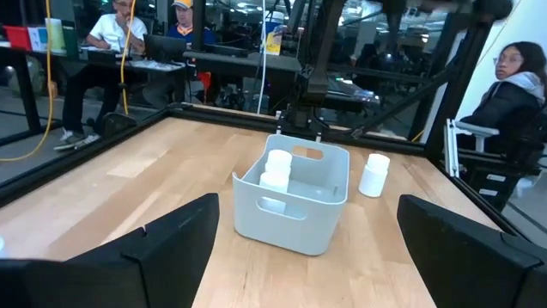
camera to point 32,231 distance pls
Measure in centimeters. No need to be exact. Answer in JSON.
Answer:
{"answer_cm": 32}
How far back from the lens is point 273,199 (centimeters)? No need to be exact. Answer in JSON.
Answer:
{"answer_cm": 35}
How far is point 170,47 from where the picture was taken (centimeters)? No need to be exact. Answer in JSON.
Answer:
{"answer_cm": 219}
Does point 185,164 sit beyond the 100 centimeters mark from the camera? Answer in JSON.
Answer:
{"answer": false}
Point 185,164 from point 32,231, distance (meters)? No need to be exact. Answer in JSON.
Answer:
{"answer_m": 0.25}
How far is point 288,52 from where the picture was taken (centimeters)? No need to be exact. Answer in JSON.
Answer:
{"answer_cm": 146}
